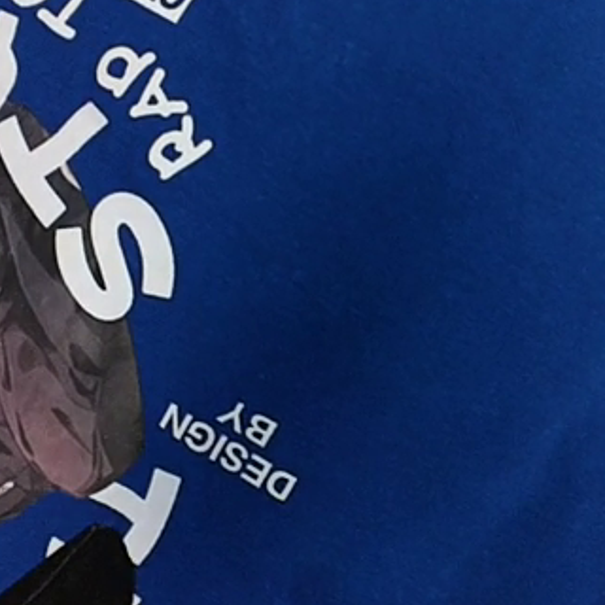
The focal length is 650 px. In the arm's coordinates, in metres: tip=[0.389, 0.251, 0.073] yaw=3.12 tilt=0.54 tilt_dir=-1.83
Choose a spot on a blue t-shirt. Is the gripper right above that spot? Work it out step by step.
Blue t-shirt: pixel (331, 178)
Going straight down, the gripper lands at: (370, 472)
Error right in the image ≈ -0.008 m
Error up in the image ≈ 0.071 m
Image right, in the arm's axes = (cos(yaw), sin(yaw)) = (cos(3.12), sin(3.12)) = (-1.000, 0.022)
Image up, in the arm's axes = (-sin(yaw), cos(yaw)) = (-0.022, -1.000)
Move = error right · image right + error up · image up = -0.008 · (-1.000, 0.022) + 0.071 · (-0.022, -1.000) = (0.006, -0.071) m
Target = tip + move = (0.389, 0.251) + (0.006, -0.071) = (0.395, 0.180) m
Length of the move = √(0.006² + (-0.071)²) = 0.071 m
Lined up (within 0.02 m)? 0.071 ≥ 0.02, so no
